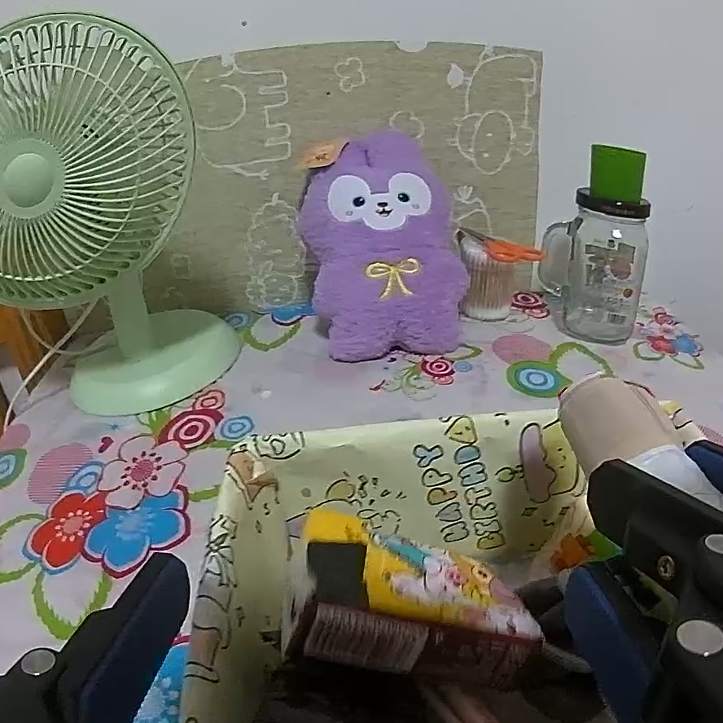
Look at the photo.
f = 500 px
- With pixel rows counted downward from the top edge, which has the larger row number, the yellow cartoon snack pack or the plush?
- The yellow cartoon snack pack.
- Suppose a sound pulse were emitted from the camera. Which would it hit later, the yellow cartoon snack pack or the plush?
- The plush.
- To make 'the yellow cartoon snack pack is ___ the camera than the plush' false, which would you put in the blank, farther from or closer to?
- Farther from.
- With y measured upward from the image's bottom edge, which of the plush or the yellow cartoon snack pack comes first when sorting by y ascending?
- The yellow cartoon snack pack.
